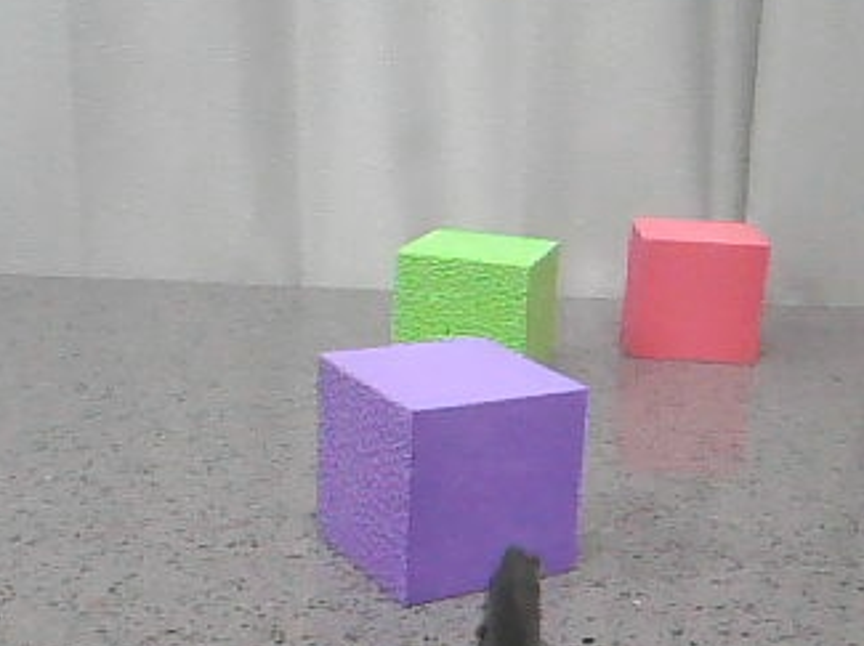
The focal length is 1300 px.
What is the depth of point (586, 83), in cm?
72.7
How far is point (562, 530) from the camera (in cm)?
39.1
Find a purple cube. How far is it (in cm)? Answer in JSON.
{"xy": [450, 439], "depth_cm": 35.9}
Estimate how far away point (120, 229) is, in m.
0.731
